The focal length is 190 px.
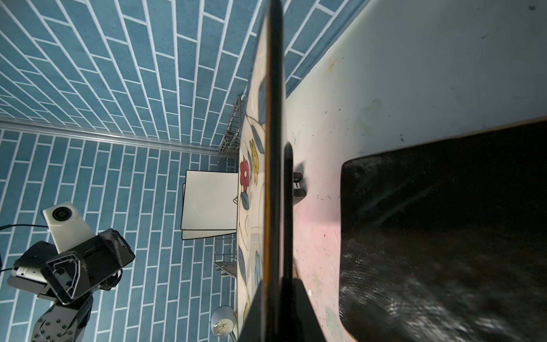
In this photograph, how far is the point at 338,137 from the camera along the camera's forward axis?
11.94 inches

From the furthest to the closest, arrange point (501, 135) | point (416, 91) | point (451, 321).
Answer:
1. point (416, 91)
2. point (451, 321)
3. point (501, 135)

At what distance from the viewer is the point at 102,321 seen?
0.65 meters

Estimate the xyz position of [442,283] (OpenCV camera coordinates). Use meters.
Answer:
(0.137, 0.081, 0.157)

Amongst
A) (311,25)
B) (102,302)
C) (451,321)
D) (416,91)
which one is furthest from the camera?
(102,302)

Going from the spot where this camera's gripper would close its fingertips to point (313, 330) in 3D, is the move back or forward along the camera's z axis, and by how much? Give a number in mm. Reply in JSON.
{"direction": "back", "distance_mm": 32}

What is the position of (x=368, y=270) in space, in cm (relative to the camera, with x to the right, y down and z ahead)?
(10.7, 10.0, 22.3)

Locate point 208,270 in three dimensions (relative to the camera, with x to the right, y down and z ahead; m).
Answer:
(-0.286, 0.370, 0.818)

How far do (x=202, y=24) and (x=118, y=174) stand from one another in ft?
2.20

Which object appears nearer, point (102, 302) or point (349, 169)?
point (349, 169)

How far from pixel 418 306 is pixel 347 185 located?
0.13m

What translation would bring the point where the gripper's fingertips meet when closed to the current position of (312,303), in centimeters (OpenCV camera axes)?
(6.3, 15.3, 23.7)

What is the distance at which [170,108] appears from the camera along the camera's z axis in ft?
1.90

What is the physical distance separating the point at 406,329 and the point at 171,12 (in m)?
0.50

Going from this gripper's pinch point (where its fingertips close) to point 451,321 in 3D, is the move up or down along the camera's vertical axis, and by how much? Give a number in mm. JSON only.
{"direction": "down", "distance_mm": 57}

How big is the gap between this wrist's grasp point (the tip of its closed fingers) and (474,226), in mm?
154

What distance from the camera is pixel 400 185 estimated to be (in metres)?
0.19

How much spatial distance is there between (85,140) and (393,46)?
0.97 meters

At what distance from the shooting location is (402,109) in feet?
0.70

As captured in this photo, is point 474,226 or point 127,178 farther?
point 127,178

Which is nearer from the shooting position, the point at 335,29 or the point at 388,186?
the point at 388,186

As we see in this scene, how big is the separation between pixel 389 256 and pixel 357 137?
5.71 inches

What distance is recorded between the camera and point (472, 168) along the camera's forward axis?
5.69 inches

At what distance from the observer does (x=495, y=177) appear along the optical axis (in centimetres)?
13.3

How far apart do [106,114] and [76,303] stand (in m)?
0.52

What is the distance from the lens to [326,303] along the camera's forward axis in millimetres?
301

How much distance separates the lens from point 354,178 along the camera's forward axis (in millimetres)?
245
